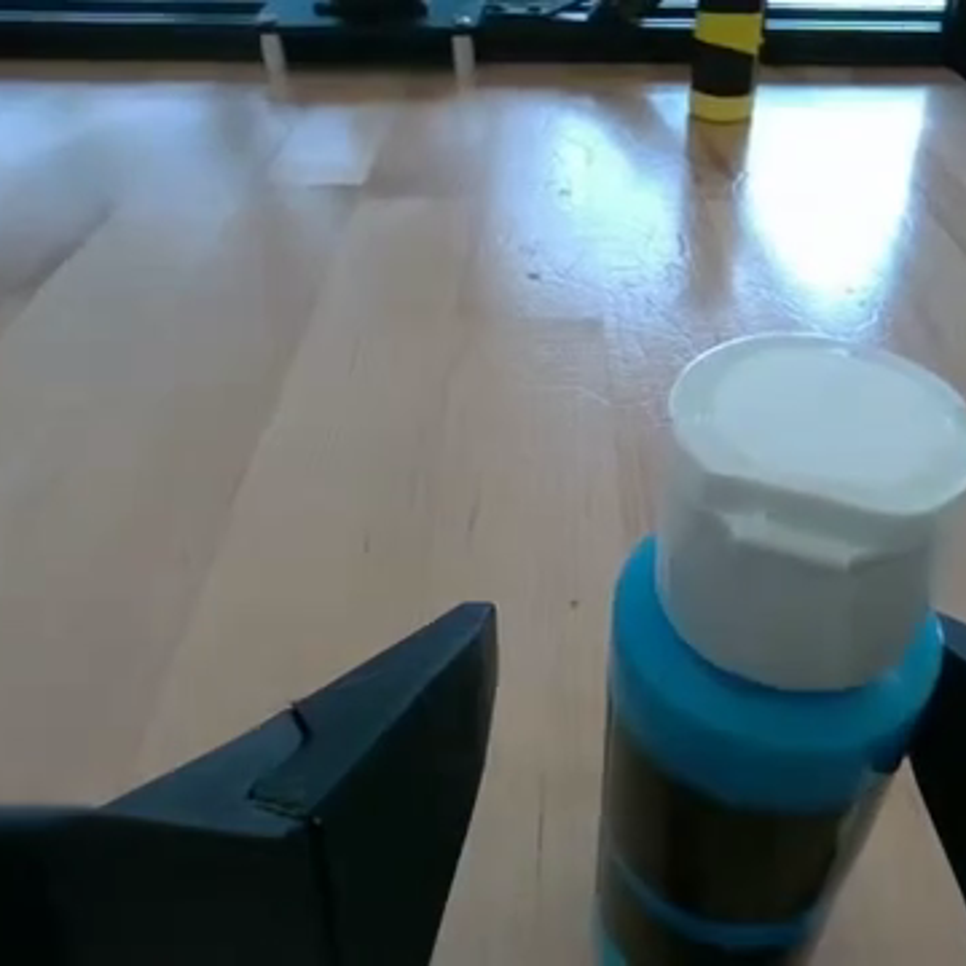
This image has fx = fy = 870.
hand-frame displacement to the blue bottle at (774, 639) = right by 0.4 centimetres; up by 1.8 centimetres; back by 3.1 centimetres
